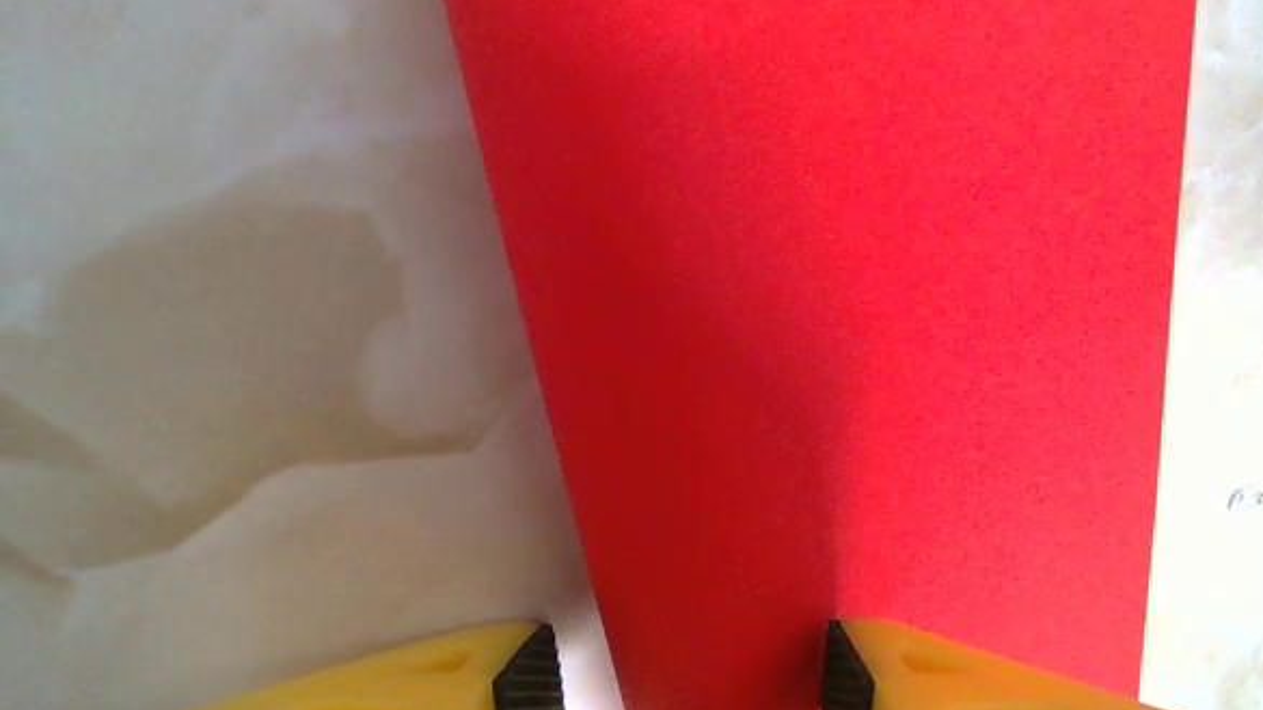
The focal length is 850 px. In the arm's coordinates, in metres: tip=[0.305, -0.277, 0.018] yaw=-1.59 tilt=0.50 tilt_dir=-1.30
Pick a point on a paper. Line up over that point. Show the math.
Paper: at (864, 253)
Spot straight below the gripper: (678, 648)
Error right in the picture: about 0.022 m
Error up in the picture: about 0.042 m
Picture right, in the arm's axes = (cos(yaw), sin(yaw)) = (cos(-1.59), sin(-1.59)) = (-0.019, -1.000)
Picture up, in the arm's axes = (-sin(yaw), cos(yaw)) = (1.000, -0.019)
Move = error right * picture right + error up * picture up = 0.022 * (-0.019, -1.000) + 0.042 * (1.000, -0.019) = (0.042, -0.023) m
New position = tip + move = (0.305, -0.277) + (0.042, -0.023) = (0.347, -0.300) m
Distance to move = sqrt(0.042^2 + (-0.023)^2) = 0.048 m
Lined up before the move (within 0.02 m)? 0.048 >= 0.02, so no
